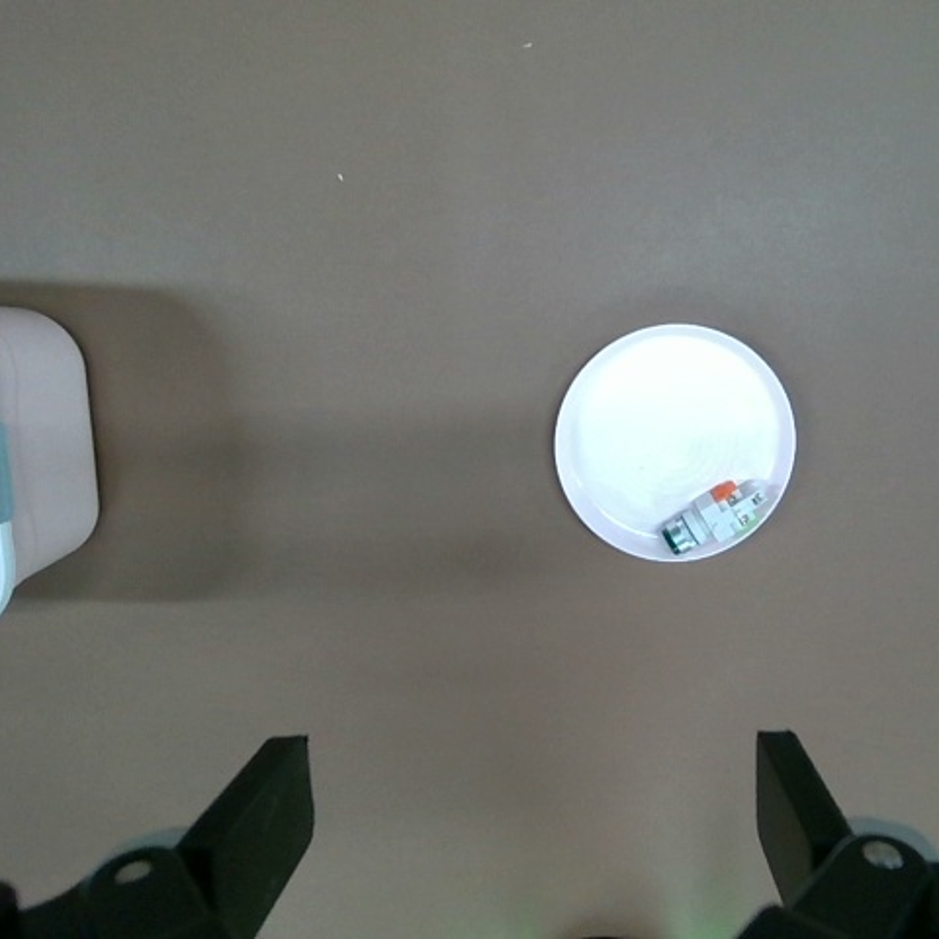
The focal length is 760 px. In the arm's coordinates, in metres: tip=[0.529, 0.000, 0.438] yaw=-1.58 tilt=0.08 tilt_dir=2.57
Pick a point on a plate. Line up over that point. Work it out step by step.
Plate: at (677, 411)
Where the gripper would land: (589, 444)
Error right in the image ≈ 0.070 m
Error up in the image ≈ 0.026 m
Image right, in the arm's axes = (cos(yaw), sin(yaw)) = (cos(-1.58), sin(-1.58)) = (-0.009, -1.000)
Image up, in the arm's axes = (-sin(yaw), cos(yaw)) = (1.000, -0.009)
Move = error right · image right + error up · image up = 0.070 · (-0.009, -1.000) + 0.026 · (1.000, -0.009) = (0.025, -0.070) m
Target = tip + move = (0.529, 0.000) + (0.025, -0.070) = (0.554, -0.070) m
Distance to move = √(0.025² + (-0.070)²) = 0.074 m
Lined up to begin with (within 0.02 m)? 0.074 ≥ 0.02, so no
